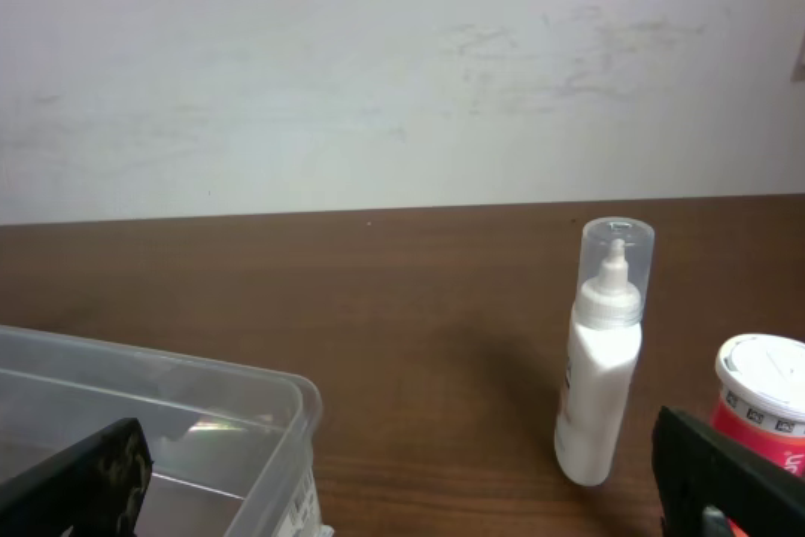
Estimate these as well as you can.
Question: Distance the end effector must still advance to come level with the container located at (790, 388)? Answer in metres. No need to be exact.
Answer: 0.07 m.

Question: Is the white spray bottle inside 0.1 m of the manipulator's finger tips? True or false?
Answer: False.

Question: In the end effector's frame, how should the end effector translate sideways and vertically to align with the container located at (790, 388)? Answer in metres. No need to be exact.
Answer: 0.15 m to the right; 0.04 m down.

